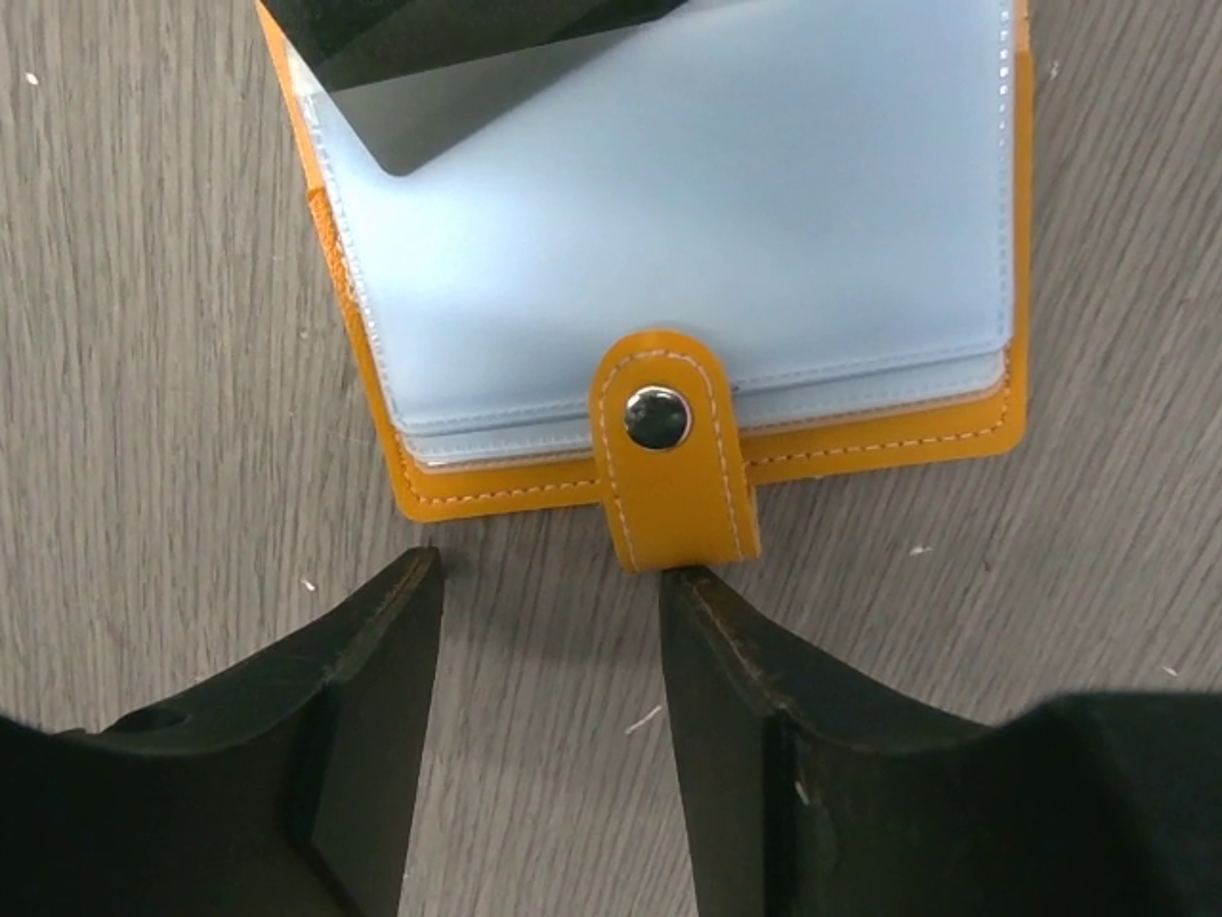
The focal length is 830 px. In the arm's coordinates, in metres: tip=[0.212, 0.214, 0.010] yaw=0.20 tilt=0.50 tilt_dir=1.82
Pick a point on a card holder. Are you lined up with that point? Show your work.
Card holder: at (747, 199)
Where the gripper would land: (544, 564)
Offset right in the image: about 0.028 m
Offset up in the image: about 0.065 m
Image right, in the arm's axes = (cos(yaw), sin(yaw)) = (cos(0.20), sin(0.20)) = (0.980, 0.199)
Image up, in the arm's axes = (-sin(yaw), cos(yaw)) = (-0.199, 0.980)
Move = offset right * image right + offset up * image up = 0.028 * (0.980, 0.199) + 0.065 * (-0.199, 0.980) = (0.015, 0.069) m
New position = tip + move = (0.212, 0.214) + (0.015, 0.069) = (0.227, 0.283) m
Distance to move = sqrt(0.015^2 + 0.069^2) = 0.071 m
Lined up (within 0.02 m)? 0.071 >= 0.02, so no
